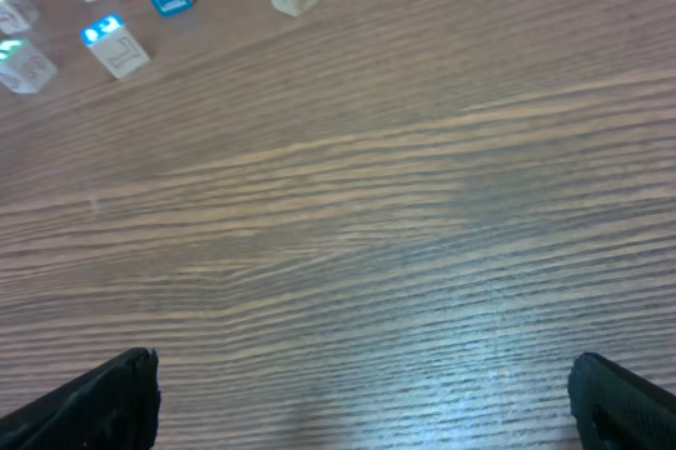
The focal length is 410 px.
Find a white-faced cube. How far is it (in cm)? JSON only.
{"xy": [108, 38], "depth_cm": 28.9}
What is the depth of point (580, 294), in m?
0.14
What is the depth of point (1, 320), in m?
0.21
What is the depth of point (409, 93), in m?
0.22
